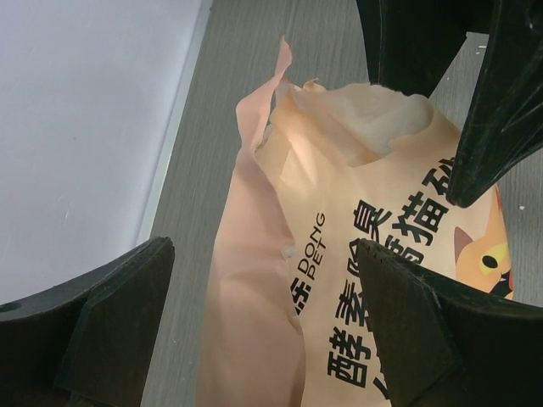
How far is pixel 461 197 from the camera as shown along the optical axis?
0.14 metres

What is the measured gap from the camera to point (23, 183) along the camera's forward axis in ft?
1.16

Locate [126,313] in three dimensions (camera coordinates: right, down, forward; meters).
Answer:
(-0.044, 0.033, 0.101)

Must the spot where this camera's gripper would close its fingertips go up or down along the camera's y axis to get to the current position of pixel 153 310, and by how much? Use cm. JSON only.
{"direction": "down", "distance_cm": 2.2}

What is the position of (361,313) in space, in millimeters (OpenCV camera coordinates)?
(45, 55, 169)

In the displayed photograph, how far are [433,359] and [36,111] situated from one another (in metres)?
0.43

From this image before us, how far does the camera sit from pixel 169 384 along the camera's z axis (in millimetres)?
406

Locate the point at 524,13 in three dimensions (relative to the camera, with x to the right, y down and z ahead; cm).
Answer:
(7.5, -5.7, 9.9)

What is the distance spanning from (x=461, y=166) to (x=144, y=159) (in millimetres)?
450

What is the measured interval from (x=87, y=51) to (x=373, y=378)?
45.3cm

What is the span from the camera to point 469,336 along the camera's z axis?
0.07 meters

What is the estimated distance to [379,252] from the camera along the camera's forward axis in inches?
4.86

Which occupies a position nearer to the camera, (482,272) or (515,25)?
(515,25)

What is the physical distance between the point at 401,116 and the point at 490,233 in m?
0.10

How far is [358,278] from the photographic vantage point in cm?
17.7

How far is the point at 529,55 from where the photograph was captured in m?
0.10

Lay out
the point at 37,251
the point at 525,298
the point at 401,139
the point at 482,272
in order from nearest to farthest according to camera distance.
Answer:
1. the point at 401,139
2. the point at 482,272
3. the point at 525,298
4. the point at 37,251

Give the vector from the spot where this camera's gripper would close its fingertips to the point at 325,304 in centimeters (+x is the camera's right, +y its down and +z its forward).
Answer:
(3.0, 3.1, 1.6)

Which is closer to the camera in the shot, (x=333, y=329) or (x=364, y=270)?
(x=364, y=270)

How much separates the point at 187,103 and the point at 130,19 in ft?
0.43

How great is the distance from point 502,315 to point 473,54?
401 millimetres

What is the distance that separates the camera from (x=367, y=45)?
160mm

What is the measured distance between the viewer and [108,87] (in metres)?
0.43

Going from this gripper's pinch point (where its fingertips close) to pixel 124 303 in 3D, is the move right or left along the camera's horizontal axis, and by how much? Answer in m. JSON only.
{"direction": "left", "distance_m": 0.041}

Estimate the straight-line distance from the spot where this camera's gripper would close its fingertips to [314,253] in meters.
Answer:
0.03

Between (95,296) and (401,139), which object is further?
(401,139)

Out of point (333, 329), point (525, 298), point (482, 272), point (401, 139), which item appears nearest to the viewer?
point (333, 329)
